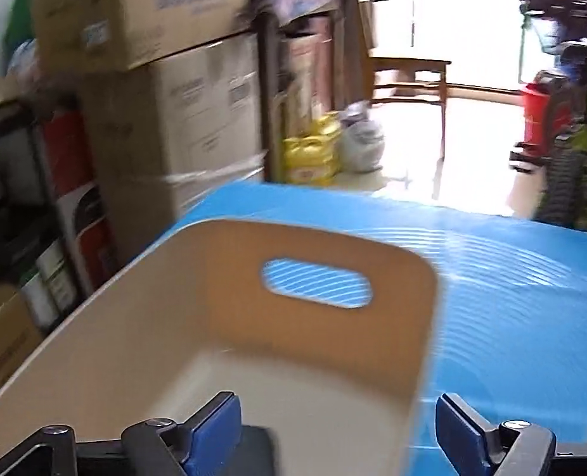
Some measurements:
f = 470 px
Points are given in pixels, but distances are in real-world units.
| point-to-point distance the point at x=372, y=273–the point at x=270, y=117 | 108.9 cm |
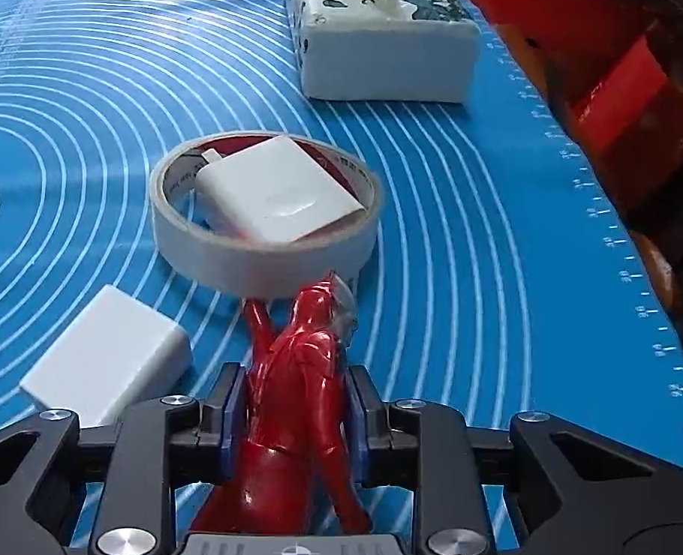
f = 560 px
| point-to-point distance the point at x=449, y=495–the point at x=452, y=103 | 26.4 cm |
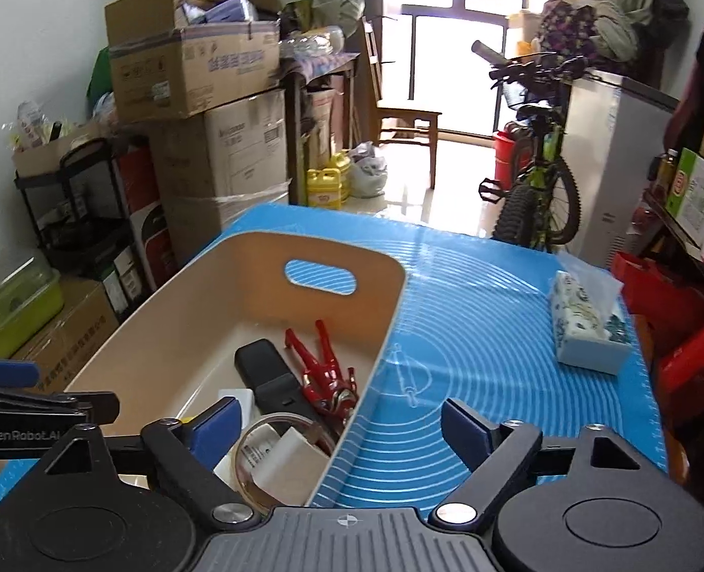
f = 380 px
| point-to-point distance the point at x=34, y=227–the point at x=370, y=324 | 118.6 cm |
